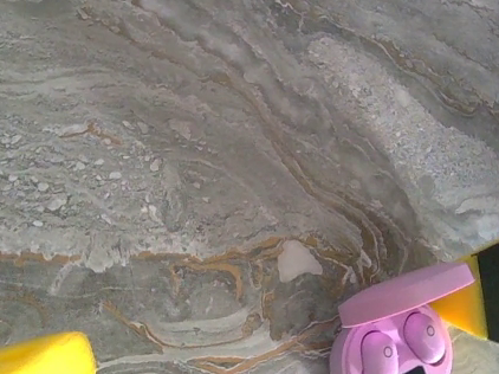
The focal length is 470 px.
Question: To come at the pink earbud at <423, 340> from its side facing away from the gripper, should you approach it from its left or right, in the camera's view?
Answer: right

Question: If this photo were rotated 180 degrees, would the lid end up left of centre?
Answer: yes

